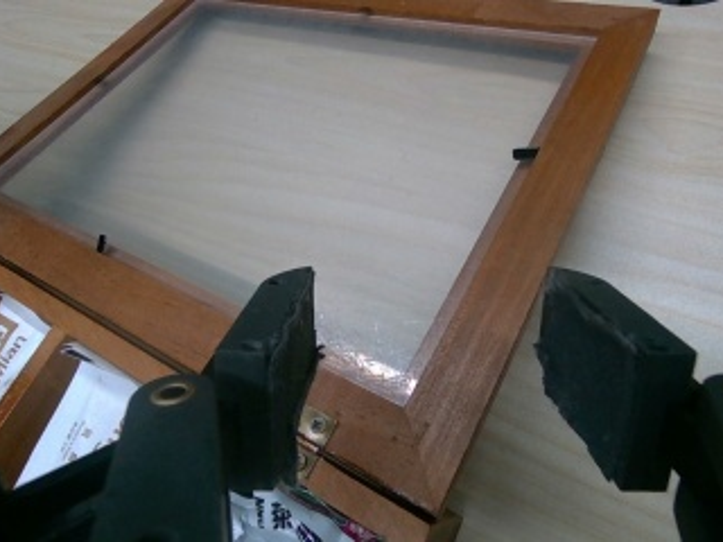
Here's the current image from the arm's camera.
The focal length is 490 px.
So how far away from us is the lid seen at x=294, y=170 in this picture? Answer in inches. Reply in plain English.
In this image, the depth of the lid seen at x=294, y=170 is roughly 8.9in.
Tell me the depth offset from the spot at x=396, y=459 to the spot at x=303, y=247. Answer in inches. Reply in plain English.
The camera's distance to the spot at x=303, y=247 is greater than its distance to the spot at x=396, y=459 by 3.7in.
How long would a straight line from the lid seen at x=294, y=170 to the spot at x=333, y=423 be? Answer in inches. Reply in plain English.
Straight-line distance, the lid seen at x=294, y=170 to the spot at x=333, y=423: 5.4in.
From the camera, how far is the spot at x=396, y=86? Answer in inches. Reply in plain English.
The spot at x=396, y=86 lies at roughly 8.9in from the camera.
